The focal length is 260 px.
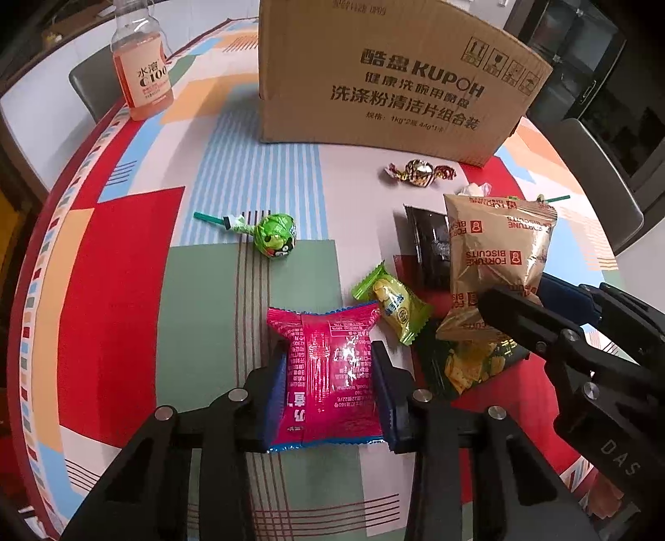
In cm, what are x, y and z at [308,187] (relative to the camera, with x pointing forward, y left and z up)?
(17.7, 1.5, 7.0)

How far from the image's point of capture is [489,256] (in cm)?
10.3

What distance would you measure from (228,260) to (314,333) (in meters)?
0.075

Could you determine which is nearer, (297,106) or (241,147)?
(297,106)

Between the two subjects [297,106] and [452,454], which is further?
[297,106]

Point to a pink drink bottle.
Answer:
(143, 70)

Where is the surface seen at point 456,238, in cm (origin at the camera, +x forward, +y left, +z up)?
(11.5, -6.3, 2.2)

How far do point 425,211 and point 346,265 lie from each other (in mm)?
70

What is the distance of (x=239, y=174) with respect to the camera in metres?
0.175

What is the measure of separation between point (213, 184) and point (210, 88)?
0.671 ft

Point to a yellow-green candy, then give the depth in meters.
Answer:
(395,304), 0.135 meters

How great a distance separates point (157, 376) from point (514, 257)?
0.639 feet

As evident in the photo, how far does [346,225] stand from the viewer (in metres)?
0.168

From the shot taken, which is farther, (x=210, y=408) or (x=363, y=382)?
(x=363, y=382)

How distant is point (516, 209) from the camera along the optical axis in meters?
0.102

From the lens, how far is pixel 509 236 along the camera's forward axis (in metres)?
0.098

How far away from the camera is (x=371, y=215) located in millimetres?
174

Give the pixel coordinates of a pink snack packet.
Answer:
(328,371)

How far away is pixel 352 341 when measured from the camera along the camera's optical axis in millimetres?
111

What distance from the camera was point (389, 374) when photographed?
0.305ft
